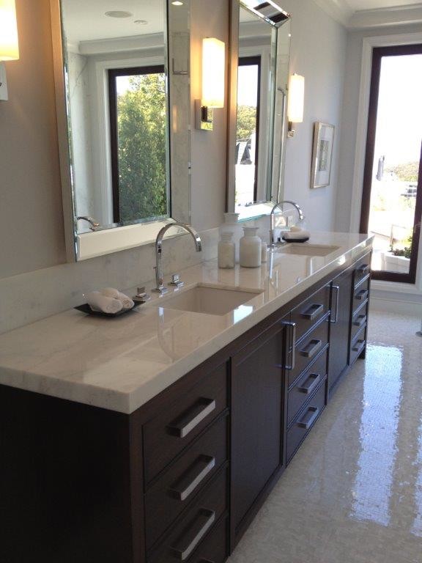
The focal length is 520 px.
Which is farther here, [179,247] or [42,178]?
[179,247]

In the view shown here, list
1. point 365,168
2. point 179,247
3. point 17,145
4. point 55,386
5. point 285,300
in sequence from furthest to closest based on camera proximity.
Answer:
point 365,168 → point 179,247 → point 285,300 → point 17,145 → point 55,386

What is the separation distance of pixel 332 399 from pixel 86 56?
7.46 ft

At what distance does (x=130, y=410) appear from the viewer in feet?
3.65

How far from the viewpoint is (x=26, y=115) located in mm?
1525

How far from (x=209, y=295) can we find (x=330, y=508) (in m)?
0.99

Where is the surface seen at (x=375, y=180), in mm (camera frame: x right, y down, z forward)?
(1565, -959, 4926)

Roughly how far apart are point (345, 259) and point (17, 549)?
2113 mm

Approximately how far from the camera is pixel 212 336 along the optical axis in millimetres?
1457

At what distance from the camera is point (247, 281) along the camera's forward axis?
2176mm

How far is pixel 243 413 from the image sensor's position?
172 centimetres

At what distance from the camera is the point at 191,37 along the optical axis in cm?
230

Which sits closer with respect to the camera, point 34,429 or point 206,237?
point 34,429

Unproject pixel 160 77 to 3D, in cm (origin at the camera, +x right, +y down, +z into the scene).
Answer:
(-21, -84, 212)

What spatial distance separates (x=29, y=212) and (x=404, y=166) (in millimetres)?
4087

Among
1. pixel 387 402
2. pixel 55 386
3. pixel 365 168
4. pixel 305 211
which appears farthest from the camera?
pixel 365 168

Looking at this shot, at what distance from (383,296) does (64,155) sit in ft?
13.0

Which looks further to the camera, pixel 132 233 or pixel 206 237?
pixel 206 237

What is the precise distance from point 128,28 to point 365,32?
11.1ft

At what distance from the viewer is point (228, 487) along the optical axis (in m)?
1.67

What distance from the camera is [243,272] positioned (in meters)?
2.38

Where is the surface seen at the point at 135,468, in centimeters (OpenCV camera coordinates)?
(-17, 42, 116)

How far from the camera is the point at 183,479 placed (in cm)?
136
